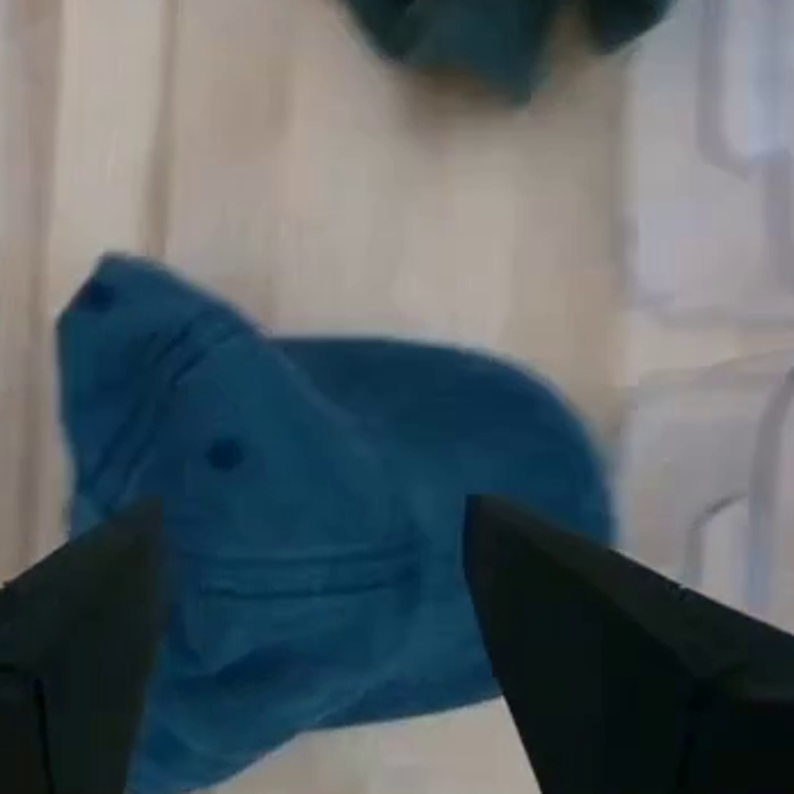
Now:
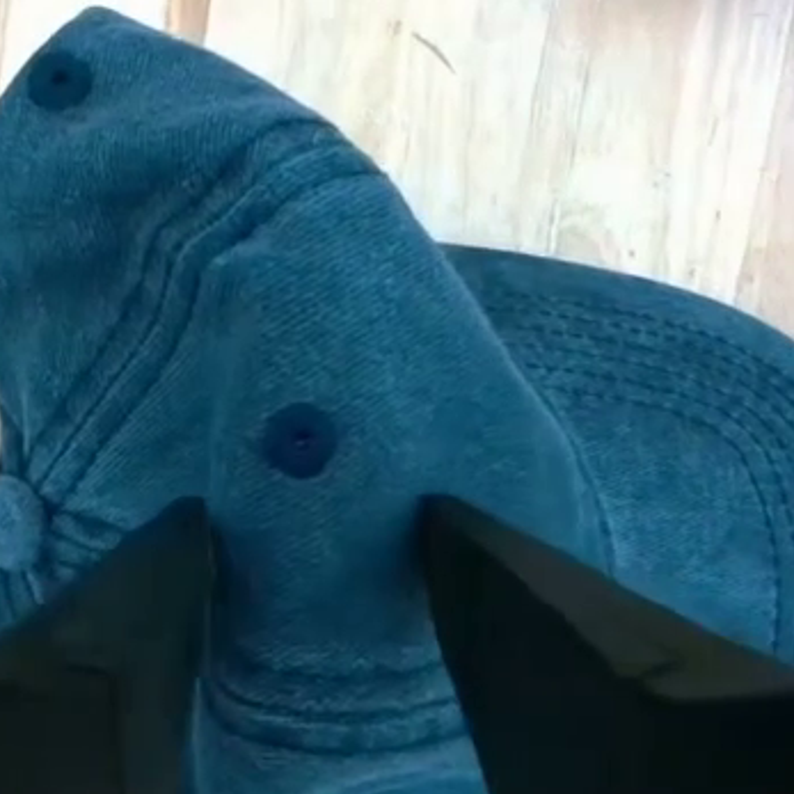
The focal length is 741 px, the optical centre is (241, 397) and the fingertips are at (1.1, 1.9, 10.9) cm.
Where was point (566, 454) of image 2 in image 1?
[364, 451]
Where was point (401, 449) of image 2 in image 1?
[276, 461]
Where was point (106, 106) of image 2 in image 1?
[121, 308]
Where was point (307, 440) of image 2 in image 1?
[232, 461]
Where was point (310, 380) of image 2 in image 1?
[229, 434]
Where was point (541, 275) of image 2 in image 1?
[374, 354]
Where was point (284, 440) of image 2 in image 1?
[218, 455]
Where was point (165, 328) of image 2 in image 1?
[157, 410]
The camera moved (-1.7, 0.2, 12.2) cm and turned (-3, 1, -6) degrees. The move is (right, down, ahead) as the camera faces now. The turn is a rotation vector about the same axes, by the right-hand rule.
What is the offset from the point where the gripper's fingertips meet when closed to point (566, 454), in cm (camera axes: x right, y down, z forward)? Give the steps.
In image 1: (364, 451)
Lens distortion: small
Corrected for the turn = (364, 451) rotated by (3, -1, 6) degrees = (346, 424)
Shift in x = 346 - 566 = -220 px
Pixels from centre = 346 - 241 = 105 px
Depth = (focal length × move right - pixels from centre × move ahead) / shift = (741 × (-1.7) - 105 × 12.2) / (-220) = (-1259.7 - 1281) / (-220) = -2540.7 / (-220) = 11.5 cm
Right of the camera = (x - centre x) × depth / focal length = (566 - 241) × 11.5 / 741 = 5.0 cm
Down from the camera = (y - centre y) × depth / focal length = (454 - 397) × 11.5 / 741 = 0.9 cm
From the fingertips = (right, down, depth) - fingertips = (5.0, 0.9, 11.5) - (1.1, 1.9, 10.9) = (3.9, -1.0, 0.6) cm
Is that point where the fingertips would close? maybe
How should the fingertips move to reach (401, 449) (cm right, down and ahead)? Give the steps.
In image 1: (276, 461)
Lens distortion: small
Corrected for the turn = (276, 461) rotated by (3, -1, 6) degrees = (258, 425)
Shift in x = 258 - 401 = -143 px
Pixels from centre = 258 - 241 = 17 px
Depth = (focal length × move right - pixels from centre × move ahead) / shift = (741 × (-1.7) - 17 × 12.2) / (-143) = (-1259.7 - 207.4) / (-143) = -1467.1 / (-143) = 10.3 cm
Right of the camera = (x - centre x) × depth / focal length = (401 - 241) × 10.3 / 741 = 2.2 cm
Down from the camera = (y - centre y) × depth / focal length = (449 - 397) × 10.3 / 741 = 0.7 cm
From the fingertips = (right, down, depth) - fingertips = (2.2, 0.7, 10.3) - (1.1, 1.9, 10.9) = (1.1, -1.2, -0.6) cm
Is that point where the fingertips would close? maybe
